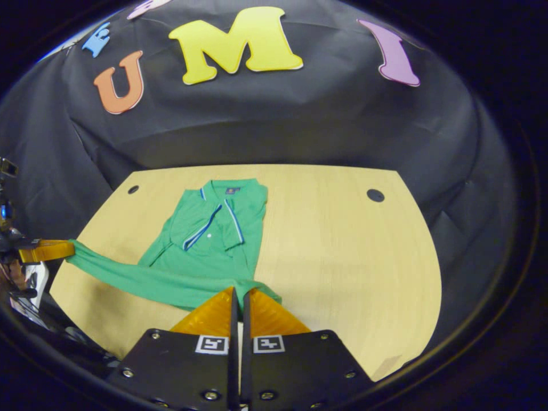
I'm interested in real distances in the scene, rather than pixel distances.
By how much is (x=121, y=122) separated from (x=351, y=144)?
0.847 m

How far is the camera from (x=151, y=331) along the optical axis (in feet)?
0.169

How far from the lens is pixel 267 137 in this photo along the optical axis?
0.530 metres

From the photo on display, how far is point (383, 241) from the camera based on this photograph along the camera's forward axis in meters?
0.348

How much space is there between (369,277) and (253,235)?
25.9cm

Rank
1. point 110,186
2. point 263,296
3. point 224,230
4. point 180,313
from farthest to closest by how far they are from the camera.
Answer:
point 110,186
point 224,230
point 180,313
point 263,296

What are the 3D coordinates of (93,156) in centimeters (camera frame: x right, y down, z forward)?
(-88.2, -30.3, 55.4)

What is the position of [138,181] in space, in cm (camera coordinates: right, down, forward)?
(-55.2, -12.0, 60.6)

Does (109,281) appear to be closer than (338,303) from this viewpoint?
Yes

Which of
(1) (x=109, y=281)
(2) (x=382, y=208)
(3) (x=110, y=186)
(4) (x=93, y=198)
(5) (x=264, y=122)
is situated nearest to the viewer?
(1) (x=109, y=281)

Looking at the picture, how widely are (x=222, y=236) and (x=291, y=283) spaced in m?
0.181

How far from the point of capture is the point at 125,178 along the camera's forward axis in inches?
27.48

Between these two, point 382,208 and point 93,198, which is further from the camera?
point 93,198

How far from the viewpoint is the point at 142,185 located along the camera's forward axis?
1.908 feet

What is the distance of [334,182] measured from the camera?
51.4 cm

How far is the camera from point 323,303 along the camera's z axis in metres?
0.265

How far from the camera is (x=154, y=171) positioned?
65.8 centimetres

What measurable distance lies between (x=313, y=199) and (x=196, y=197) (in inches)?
12.59

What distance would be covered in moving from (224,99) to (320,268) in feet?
1.773

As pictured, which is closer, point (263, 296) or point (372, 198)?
point (263, 296)

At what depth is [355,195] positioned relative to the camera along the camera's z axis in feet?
1.533

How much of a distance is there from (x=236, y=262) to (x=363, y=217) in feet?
1.020

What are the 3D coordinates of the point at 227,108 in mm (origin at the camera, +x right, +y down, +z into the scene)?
(-121, -324, 457)
